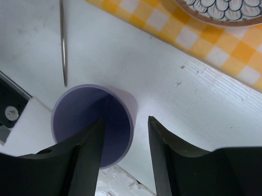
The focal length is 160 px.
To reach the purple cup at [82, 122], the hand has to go left.
